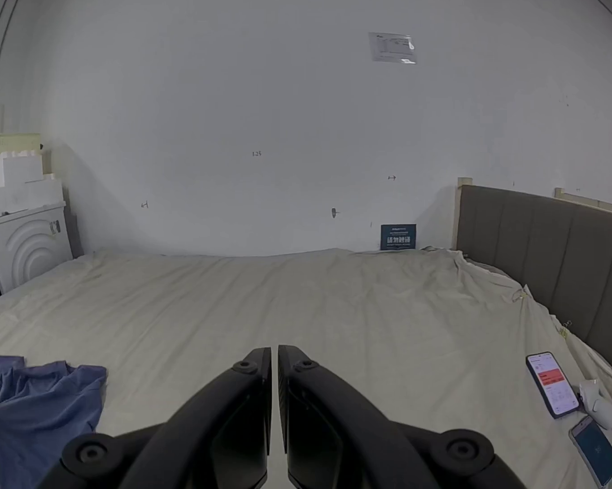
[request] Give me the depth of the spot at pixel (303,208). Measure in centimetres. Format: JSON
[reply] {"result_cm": 114.3}
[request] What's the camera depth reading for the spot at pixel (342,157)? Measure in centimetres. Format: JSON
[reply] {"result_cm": 108.0}
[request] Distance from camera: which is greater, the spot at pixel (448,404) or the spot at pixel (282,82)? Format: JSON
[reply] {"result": "spot at pixel (282,82)"}
